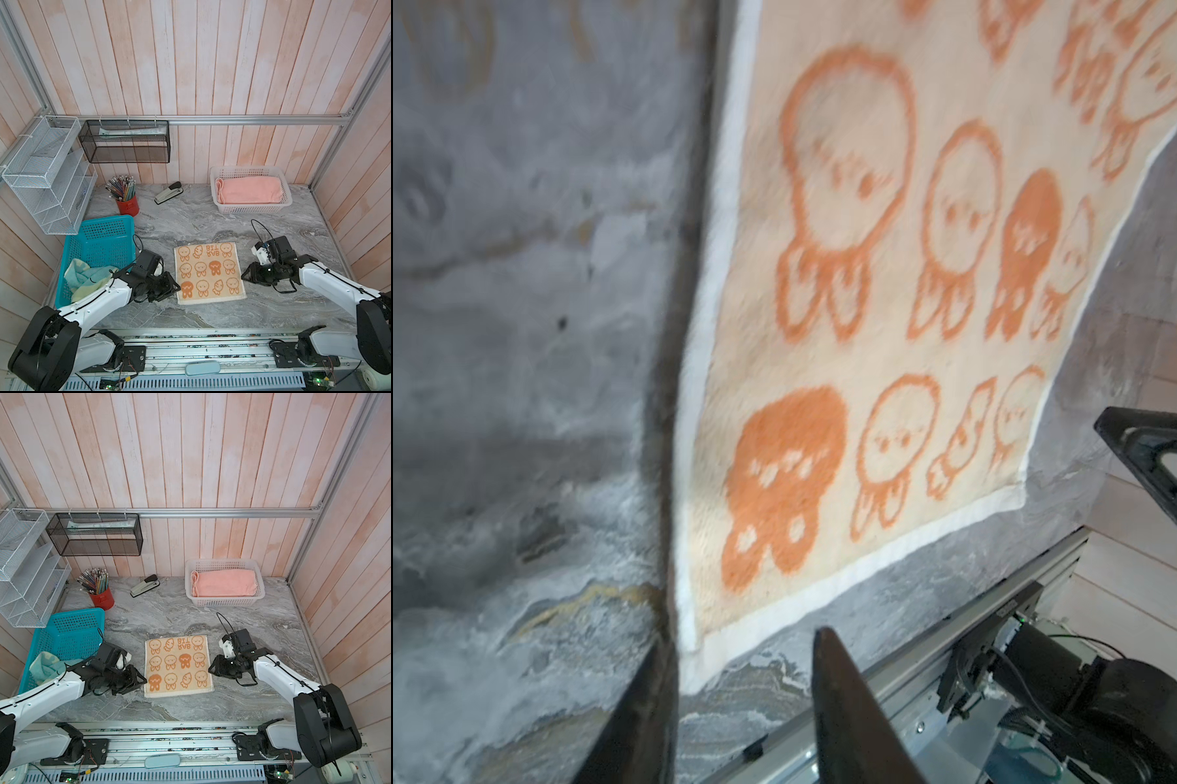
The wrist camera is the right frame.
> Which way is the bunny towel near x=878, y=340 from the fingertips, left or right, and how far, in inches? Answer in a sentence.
Compared with the fingertips, the bunny towel near x=878, y=340 sits off to the side by 2 inches right.
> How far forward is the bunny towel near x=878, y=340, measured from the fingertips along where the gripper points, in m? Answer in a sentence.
The forward distance from the fingertips along the tool axis to the bunny towel near x=878, y=340 is 0.07 metres.
